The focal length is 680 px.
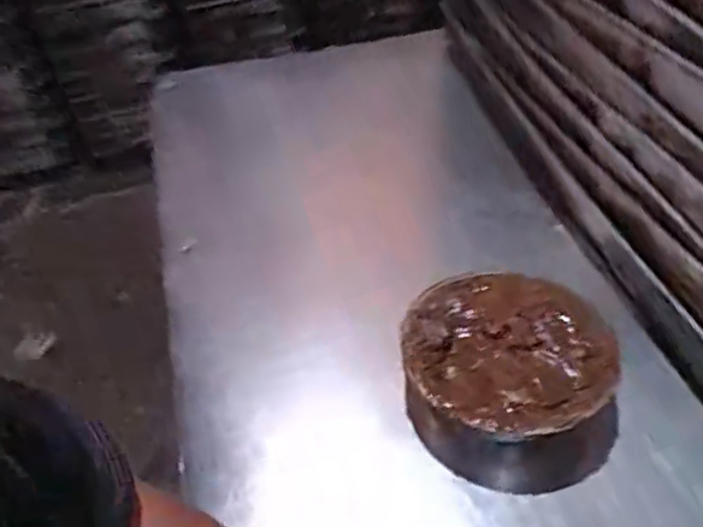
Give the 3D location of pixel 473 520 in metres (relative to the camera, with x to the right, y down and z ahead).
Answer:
(0.098, 0.205, 0.546)

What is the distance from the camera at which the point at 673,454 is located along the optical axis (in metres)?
0.550

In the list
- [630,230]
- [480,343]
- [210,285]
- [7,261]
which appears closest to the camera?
[7,261]

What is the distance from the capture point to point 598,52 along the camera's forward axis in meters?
0.717

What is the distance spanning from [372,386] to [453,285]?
122mm

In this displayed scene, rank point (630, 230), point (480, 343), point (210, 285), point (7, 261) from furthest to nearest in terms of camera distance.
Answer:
point (210, 285) → point (630, 230) → point (480, 343) → point (7, 261)

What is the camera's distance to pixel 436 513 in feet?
1.804

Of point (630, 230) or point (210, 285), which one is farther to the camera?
point (210, 285)

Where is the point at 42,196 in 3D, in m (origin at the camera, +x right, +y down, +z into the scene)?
(-0.227, -0.049, 0.503)

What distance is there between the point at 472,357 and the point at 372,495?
0.140 m

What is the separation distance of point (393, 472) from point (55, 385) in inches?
11.70

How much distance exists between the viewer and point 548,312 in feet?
1.981

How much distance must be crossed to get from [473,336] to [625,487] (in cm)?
16.9

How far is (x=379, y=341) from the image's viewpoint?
0.639m

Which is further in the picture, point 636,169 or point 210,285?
point 210,285

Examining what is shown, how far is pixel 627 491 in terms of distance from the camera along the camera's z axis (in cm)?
54.6

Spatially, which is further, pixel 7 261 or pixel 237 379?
pixel 237 379

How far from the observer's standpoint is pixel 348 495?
1.849 feet

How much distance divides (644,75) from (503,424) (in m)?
0.326

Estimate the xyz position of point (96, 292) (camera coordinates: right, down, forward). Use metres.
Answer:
(-0.209, 0.024, 0.562)

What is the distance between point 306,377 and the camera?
2.068ft

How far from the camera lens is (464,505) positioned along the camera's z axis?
554 mm

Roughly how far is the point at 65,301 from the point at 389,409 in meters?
0.288
